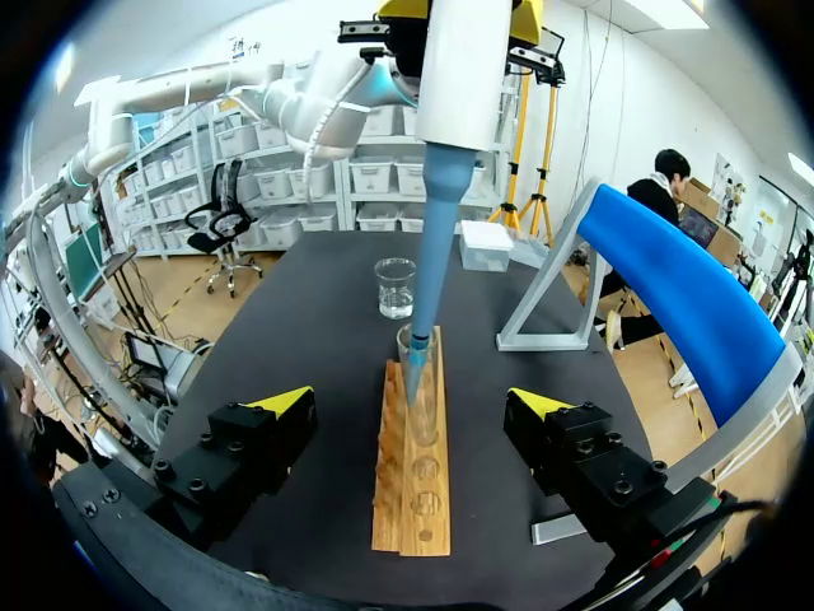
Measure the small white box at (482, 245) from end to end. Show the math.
Physical size: about 11.5 cm
Edge pixels: (459, 245), (513, 247)
Size in pixels = sqrt((513 - 459)^2 + (247 - 245)^2) = 54 px
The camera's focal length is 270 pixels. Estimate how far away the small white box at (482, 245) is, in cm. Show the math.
Depth = focal length * physical size / size in pixels = 270 * 11.5 / 54 = 57.5 cm
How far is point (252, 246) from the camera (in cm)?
209.6
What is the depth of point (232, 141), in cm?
147.0
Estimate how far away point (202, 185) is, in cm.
170.0
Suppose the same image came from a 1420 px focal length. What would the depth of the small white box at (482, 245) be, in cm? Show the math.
Depth = focal length * physical size / size in pixels = 1420 * 11.5 / 54 = 302.4 cm
